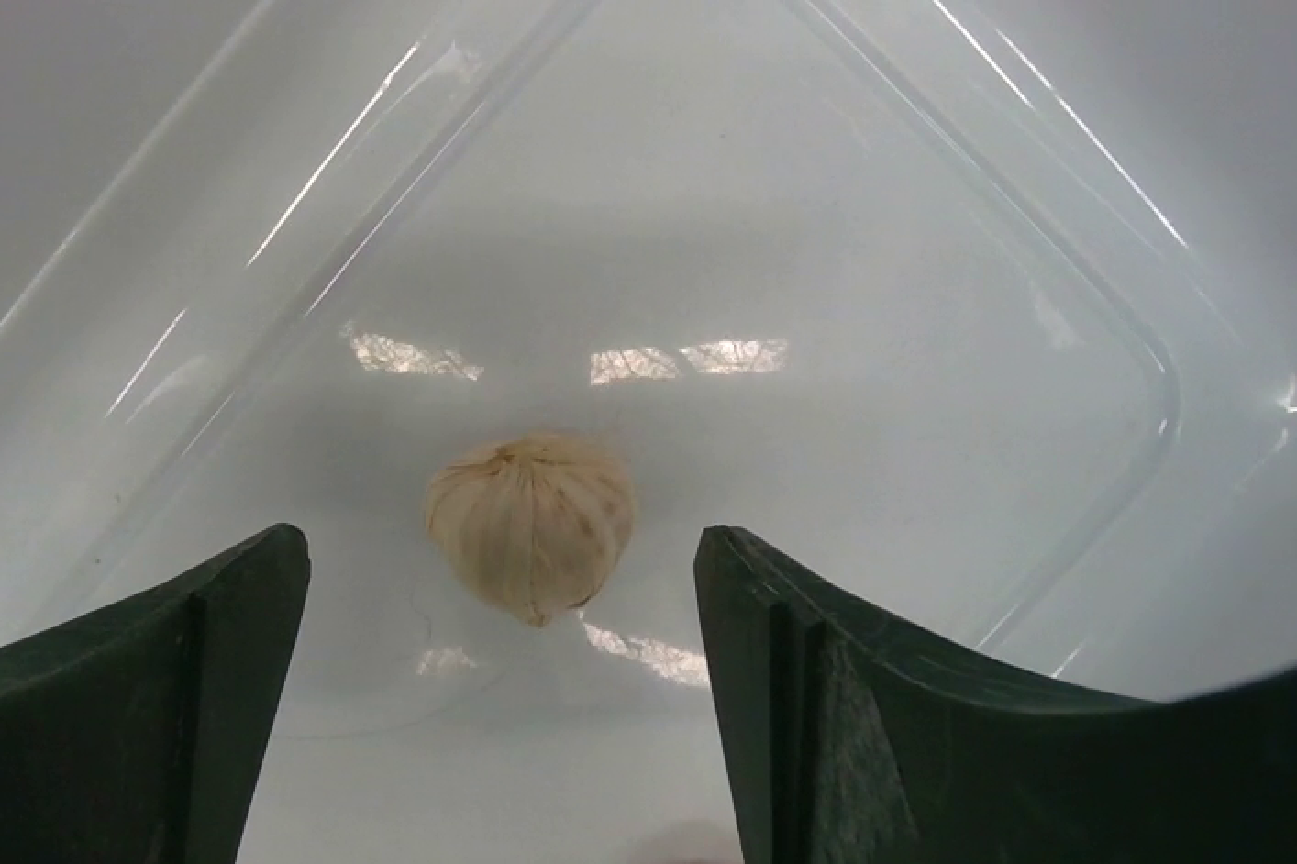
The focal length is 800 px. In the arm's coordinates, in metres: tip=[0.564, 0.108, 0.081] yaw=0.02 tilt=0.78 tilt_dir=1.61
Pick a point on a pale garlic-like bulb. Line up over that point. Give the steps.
Pale garlic-like bulb: pixel (529, 503)
Where the gripper would land: (505, 518)
Gap right in the image ≈ 0.005 m
Gap up in the image ≈ 0.004 m
Image right, in the arm's axes = (cos(yaw), sin(yaw)) = (cos(0.02), sin(0.02)) = (1.000, 0.020)
Image up, in the arm's axes = (-sin(yaw), cos(yaw)) = (-0.020, 1.000)
Move = gap right · image right + gap up · image up = 0.005 · (1.000, 0.020) + 0.004 · (-0.020, 1.000) = (0.005, 0.004) m
Target = tip + move = (0.564, 0.108) + (0.005, 0.004) = (0.569, 0.112) m
Distance to move = √(0.005² + 0.004²) = 0.006 m
Lined up before the move (within 0.02 m)? 0.006 < 0.02, so yes
